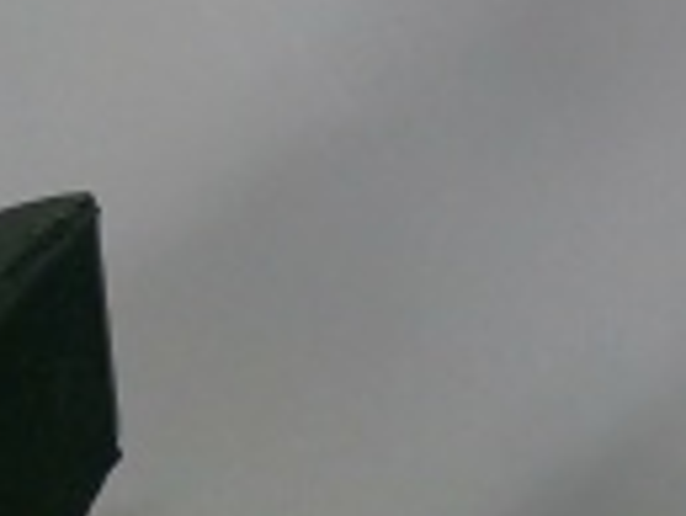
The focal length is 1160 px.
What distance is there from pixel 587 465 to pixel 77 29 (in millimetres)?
128

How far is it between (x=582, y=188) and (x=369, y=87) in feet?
0.14

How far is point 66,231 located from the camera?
91mm

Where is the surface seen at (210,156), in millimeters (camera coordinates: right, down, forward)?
(-22, -17, 200)

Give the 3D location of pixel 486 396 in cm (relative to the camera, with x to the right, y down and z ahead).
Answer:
(2.1, 2.0, 16.5)

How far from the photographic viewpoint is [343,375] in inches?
6.81

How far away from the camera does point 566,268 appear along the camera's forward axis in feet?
0.56

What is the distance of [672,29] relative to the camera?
0.612ft

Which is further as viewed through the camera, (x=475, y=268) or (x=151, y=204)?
(x=151, y=204)

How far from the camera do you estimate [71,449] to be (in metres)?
0.09

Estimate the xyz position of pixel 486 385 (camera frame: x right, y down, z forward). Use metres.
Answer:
(0.021, 0.018, 0.166)

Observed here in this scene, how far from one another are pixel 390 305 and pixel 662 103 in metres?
0.05

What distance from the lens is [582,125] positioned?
0.599 ft

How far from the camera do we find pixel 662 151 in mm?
176

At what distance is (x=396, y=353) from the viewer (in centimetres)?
17.2

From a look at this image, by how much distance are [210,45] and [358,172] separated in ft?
0.14

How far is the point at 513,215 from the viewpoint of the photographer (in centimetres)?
17.8

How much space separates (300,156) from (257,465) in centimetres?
5.3

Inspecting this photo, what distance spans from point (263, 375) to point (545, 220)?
4.9 cm
